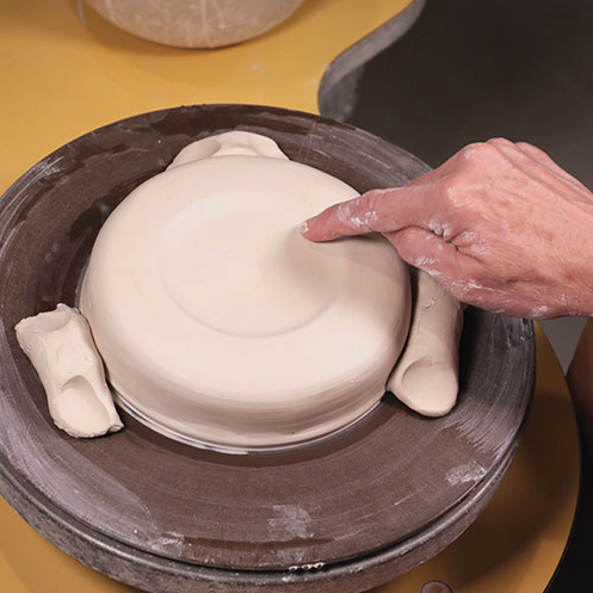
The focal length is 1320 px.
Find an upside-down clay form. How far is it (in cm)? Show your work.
Location: (242, 300)
Endpoints: (109, 218), (383, 390)
Apparent size = √((383 - 109)² + (390 - 218)²) = 324 px
Physical size ≈ 18.0 cm
Depth = focal length · physical size / apparent size = 1320 · 18.0 / 324 = 73.3 cm
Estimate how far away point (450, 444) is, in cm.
73.7
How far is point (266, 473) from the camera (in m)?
0.717
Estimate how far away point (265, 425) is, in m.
0.722
